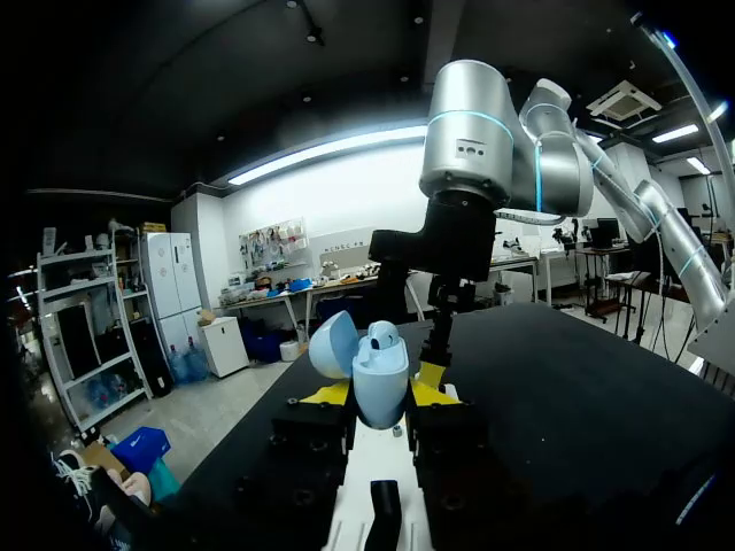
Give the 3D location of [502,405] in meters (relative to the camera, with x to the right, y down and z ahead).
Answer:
(0.153, 0.152, 0.261)

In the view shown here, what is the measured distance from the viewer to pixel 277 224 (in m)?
3.142

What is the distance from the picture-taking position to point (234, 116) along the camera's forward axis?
2147 millimetres

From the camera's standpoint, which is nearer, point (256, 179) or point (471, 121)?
point (471, 121)

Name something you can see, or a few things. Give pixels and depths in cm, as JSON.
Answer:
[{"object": "lid", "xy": [333, 346], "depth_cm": 9.9}, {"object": "case", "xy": [379, 377], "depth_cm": 9.2}]

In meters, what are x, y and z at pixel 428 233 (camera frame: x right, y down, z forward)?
(0.038, -0.047, 0.202)

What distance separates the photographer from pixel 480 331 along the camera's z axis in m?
0.538

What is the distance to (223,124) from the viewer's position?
219.6 centimetres

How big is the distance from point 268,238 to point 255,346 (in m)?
1.570

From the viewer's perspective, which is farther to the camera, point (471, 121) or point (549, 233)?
point (549, 233)

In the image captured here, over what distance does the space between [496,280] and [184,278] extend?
13.936 feet

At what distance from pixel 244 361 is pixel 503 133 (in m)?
2.979

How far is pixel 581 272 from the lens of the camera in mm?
2709

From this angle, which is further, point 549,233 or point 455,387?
point 549,233

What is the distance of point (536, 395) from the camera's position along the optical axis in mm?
257

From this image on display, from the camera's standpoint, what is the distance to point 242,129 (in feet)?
8.099

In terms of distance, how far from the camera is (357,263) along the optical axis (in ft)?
10.267

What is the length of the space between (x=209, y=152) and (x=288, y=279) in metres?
2.520
